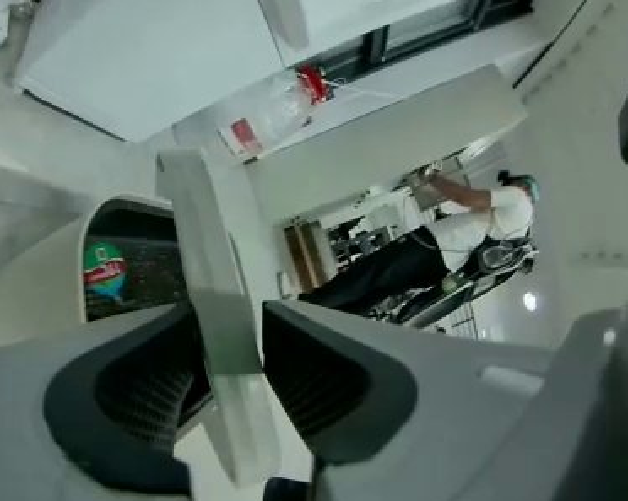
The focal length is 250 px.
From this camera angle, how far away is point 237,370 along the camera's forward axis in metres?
0.112

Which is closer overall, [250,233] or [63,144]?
[63,144]

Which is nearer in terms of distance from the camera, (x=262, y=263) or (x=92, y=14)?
(x=92, y=14)

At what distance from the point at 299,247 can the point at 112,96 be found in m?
1.921

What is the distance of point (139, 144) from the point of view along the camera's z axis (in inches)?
18.80

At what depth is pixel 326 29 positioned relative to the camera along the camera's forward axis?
13.70 inches

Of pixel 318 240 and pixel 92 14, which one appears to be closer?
pixel 92 14

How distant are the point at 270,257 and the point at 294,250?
2.035ft

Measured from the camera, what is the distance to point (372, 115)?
1.447 metres

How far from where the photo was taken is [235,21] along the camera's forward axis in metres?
0.245

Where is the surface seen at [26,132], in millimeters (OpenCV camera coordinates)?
(-410, -145, 185)

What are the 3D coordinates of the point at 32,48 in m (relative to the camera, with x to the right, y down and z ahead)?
(-0.392, -0.273, 0.135)

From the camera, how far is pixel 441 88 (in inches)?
55.86

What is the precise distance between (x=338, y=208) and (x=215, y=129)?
4.130 feet

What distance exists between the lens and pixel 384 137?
4.803ft

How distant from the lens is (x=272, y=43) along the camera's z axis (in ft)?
1.042

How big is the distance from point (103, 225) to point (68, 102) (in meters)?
0.289

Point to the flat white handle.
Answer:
[203, 262]
